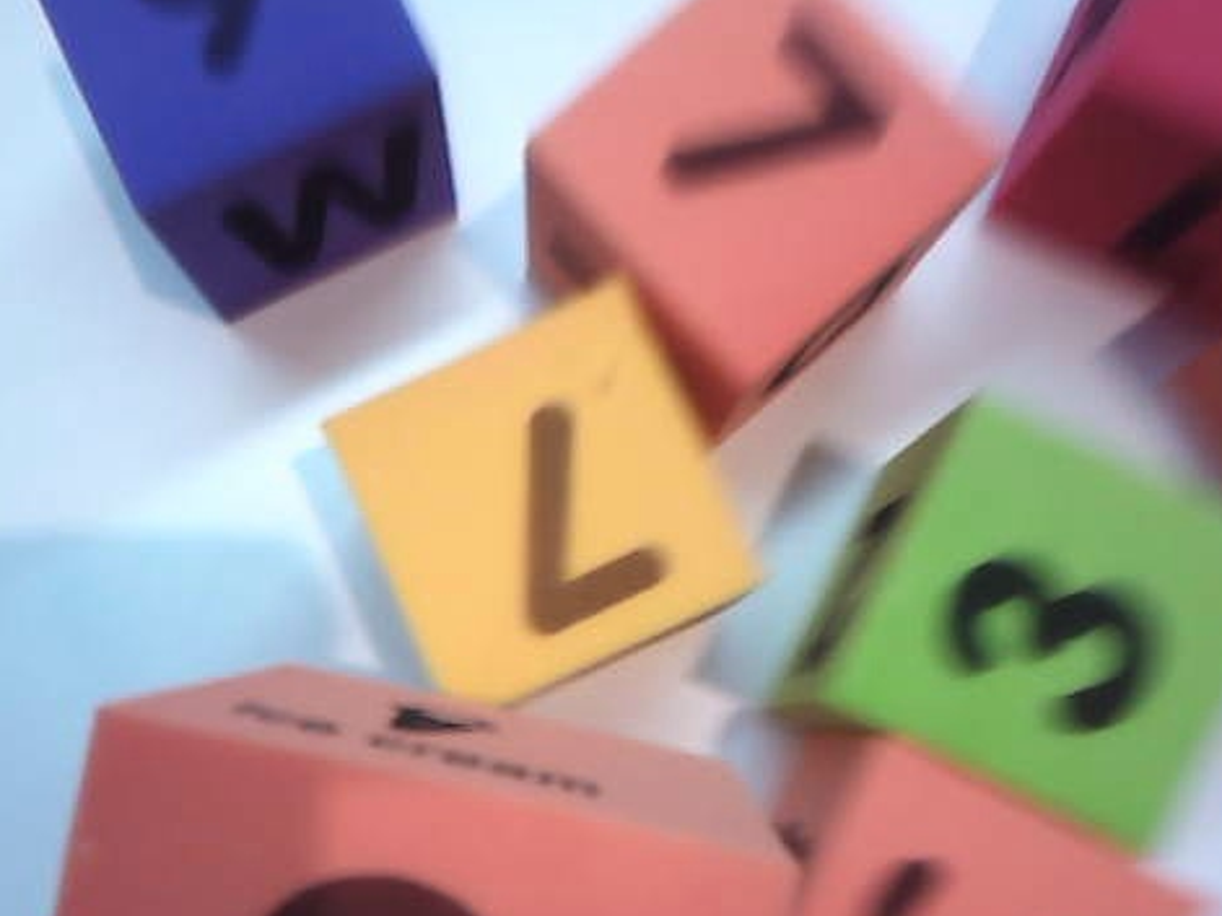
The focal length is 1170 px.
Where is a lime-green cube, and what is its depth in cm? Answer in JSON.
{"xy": [1039, 611], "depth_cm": 16.7}
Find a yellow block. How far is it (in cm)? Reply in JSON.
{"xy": [543, 502], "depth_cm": 17.1}
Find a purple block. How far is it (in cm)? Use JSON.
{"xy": [255, 81], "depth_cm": 17.8}
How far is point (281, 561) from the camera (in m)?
0.222
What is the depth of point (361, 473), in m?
0.172
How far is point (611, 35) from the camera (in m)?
0.230
